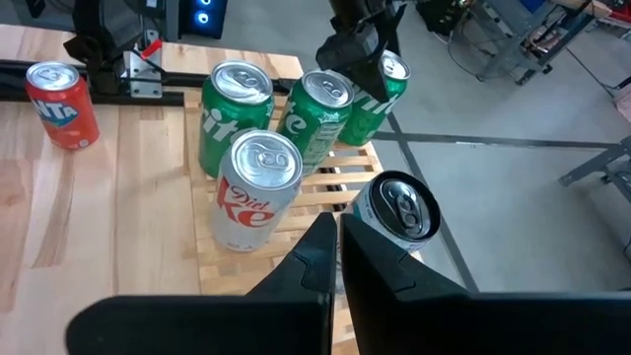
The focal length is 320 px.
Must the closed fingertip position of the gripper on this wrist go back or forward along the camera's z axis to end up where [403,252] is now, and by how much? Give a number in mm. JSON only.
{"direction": "back", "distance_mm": 33}

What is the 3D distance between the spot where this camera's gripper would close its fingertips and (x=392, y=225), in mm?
101

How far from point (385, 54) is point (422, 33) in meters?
3.193

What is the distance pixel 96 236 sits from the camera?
43.5cm

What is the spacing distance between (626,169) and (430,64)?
5.336 ft

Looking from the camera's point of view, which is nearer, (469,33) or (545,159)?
(545,159)

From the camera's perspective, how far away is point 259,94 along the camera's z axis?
0.897 ft

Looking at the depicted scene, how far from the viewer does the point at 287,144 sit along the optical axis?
25.3cm

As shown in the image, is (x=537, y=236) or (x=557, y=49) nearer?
(x=537, y=236)

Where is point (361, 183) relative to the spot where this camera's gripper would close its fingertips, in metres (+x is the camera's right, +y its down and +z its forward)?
(0.053, -0.006, 0.317)

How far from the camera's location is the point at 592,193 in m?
2.468

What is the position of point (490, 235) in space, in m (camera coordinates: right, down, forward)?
(1.041, 0.357, 1.869)

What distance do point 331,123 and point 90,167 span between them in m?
0.399

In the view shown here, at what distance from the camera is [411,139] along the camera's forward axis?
213.4 centimetres

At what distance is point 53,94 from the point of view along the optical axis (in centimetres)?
40.2

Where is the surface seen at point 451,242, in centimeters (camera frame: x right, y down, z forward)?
(75.2, 36.9, 174.2)

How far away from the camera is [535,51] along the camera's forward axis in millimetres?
3297

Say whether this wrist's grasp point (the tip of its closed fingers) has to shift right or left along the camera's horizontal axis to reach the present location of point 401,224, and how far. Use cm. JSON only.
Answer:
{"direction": "right", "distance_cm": 4.6}

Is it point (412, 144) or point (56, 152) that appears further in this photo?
point (412, 144)

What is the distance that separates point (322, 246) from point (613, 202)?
3376mm

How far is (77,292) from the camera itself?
393 millimetres

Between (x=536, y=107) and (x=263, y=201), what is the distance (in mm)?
3581

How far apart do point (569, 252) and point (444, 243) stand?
3.170ft

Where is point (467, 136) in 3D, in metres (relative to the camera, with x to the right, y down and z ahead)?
(1.151, -0.282, 2.377)

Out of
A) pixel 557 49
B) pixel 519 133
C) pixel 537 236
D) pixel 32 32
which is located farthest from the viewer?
pixel 557 49

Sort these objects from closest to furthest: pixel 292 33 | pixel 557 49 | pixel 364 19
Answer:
pixel 364 19
pixel 292 33
pixel 557 49

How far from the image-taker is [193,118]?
0.391m
